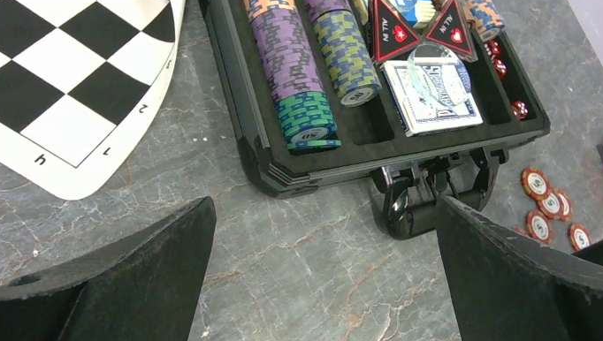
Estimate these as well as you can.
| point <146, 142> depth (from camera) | 271 millimetres |
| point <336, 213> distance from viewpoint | 310 millimetres |
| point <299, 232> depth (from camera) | 292 millimetres |
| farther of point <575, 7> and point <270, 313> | point <575, 7> |
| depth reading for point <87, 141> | 254 millimetres |
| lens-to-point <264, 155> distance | 247 millimetres |
